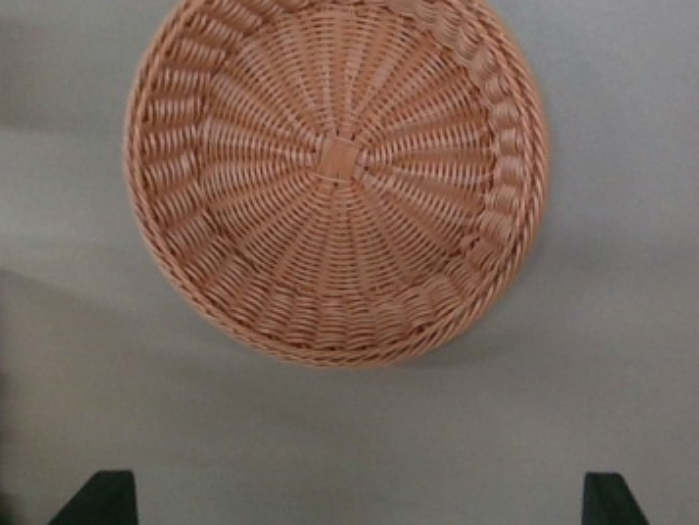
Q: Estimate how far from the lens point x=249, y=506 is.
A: Around 661 mm.
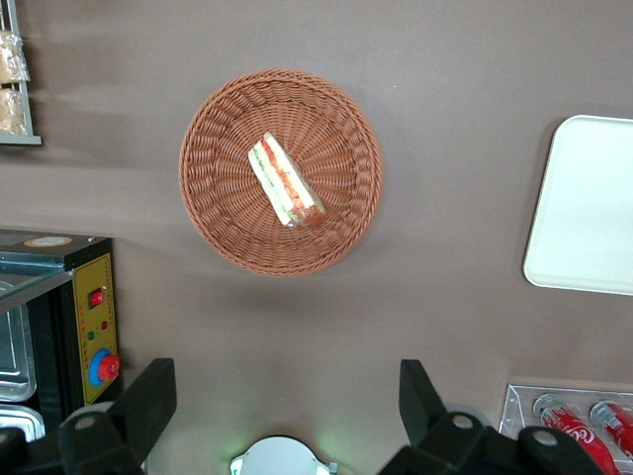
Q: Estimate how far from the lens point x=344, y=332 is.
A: Around 662 mm.
